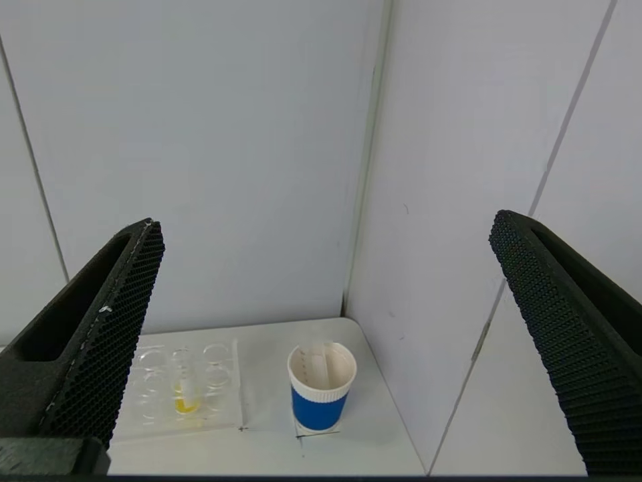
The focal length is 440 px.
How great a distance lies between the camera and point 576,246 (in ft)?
0.90

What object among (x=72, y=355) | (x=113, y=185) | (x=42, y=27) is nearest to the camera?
(x=72, y=355)

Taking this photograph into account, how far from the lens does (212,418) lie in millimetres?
515

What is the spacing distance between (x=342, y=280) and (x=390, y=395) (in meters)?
0.19

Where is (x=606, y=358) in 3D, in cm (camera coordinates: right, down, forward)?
(5.2, 2.1, 8.2)

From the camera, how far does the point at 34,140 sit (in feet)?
1.52

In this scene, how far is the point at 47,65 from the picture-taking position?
0.43 meters

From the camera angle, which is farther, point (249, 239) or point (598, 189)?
point (249, 239)

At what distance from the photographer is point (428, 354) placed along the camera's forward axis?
46.7cm

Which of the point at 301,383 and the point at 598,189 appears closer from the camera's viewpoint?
the point at 598,189

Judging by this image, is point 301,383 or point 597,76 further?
point 301,383

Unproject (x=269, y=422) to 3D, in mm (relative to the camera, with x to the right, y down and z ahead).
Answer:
(-63, 222, 524)

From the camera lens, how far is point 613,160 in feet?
0.81

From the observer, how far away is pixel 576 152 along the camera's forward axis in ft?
0.89

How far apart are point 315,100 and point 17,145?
0.34 metres

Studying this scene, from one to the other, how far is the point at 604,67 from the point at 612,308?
21.1 centimetres

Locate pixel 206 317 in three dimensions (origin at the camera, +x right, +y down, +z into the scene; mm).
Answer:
(-175, 117, 655)

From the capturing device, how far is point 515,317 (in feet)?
1.09

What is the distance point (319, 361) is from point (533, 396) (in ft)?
0.78

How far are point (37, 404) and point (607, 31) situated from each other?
0.989 ft

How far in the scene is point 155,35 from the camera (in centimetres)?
44.2

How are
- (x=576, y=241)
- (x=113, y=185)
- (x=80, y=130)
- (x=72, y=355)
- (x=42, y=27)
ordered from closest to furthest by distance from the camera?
(x=72, y=355) → (x=576, y=241) → (x=42, y=27) → (x=80, y=130) → (x=113, y=185)

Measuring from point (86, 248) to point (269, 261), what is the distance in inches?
9.67
